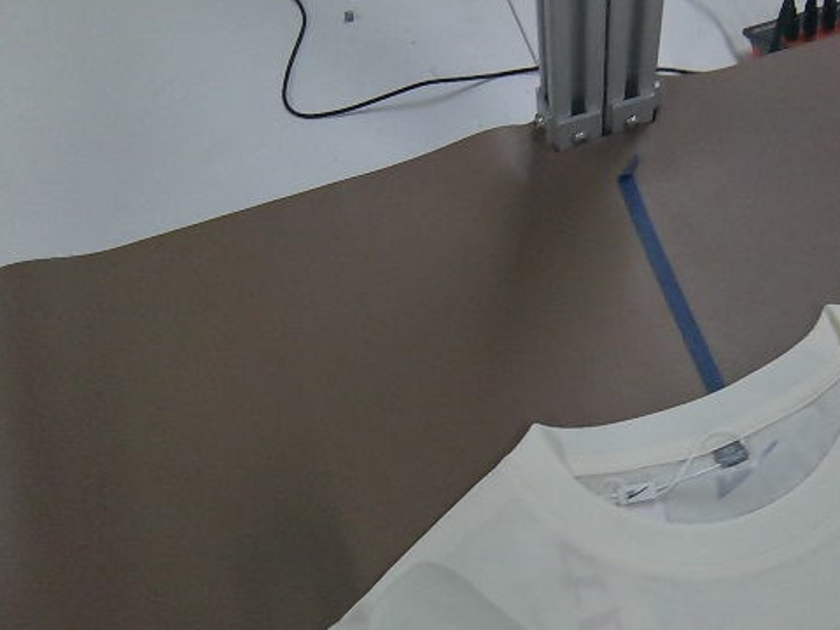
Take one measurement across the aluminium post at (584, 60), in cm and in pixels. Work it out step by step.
Physical size ≈ 6.8 cm
Edge pixels: (539, 60), (658, 60)
Size in pixels = 658 - 539 = 119 px
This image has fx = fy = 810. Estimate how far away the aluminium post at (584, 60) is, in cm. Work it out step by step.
Distance from the camera = focal length × physical size / size in pixels = 810 × 6.8 / 119 = 46.3 cm
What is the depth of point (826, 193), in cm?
46.3
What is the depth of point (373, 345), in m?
0.44
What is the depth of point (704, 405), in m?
0.41
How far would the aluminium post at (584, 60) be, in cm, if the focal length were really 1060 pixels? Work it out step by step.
Distance from the camera = focal length × physical size / size in pixels = 1060 × 6.8 / 119 = 60.6 cm
